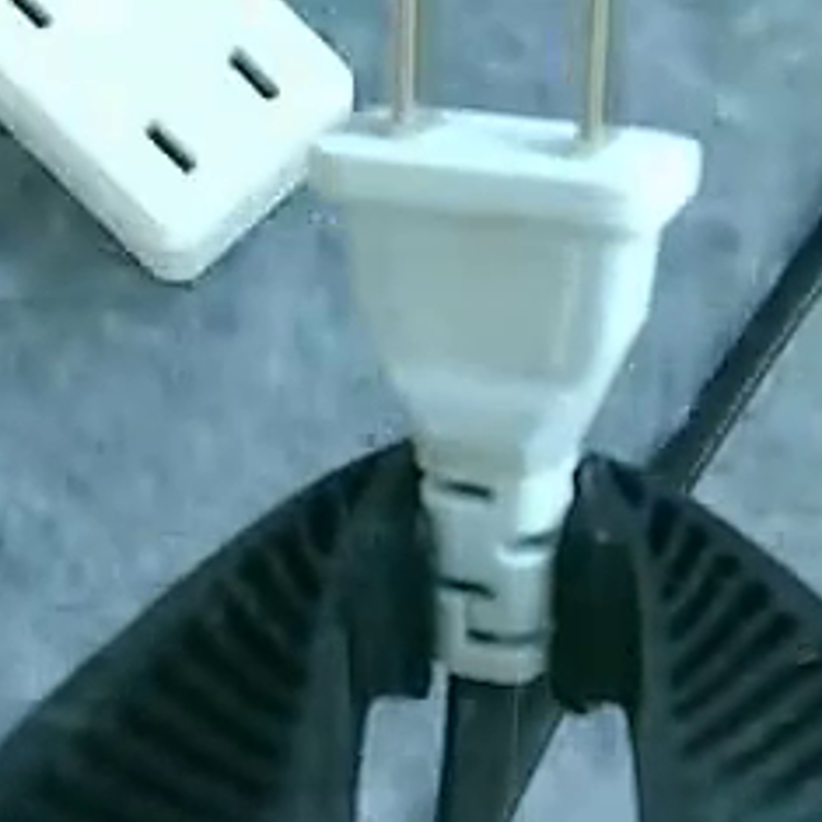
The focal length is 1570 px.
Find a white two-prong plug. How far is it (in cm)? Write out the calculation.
Position in the image: (498, 229)
Opposite edges: (347, 239), (637, 331)
Size in pixels = √((637 - 347)² + (331 - 239)²) = 304 px
True size ≈ 2.1 cm
Depth = focal length · true size / size in pixels = 1570 · 2.1 / 304 = 10.8 cm
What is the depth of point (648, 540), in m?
0.115
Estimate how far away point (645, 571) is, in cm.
11.1
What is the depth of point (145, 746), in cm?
9.2
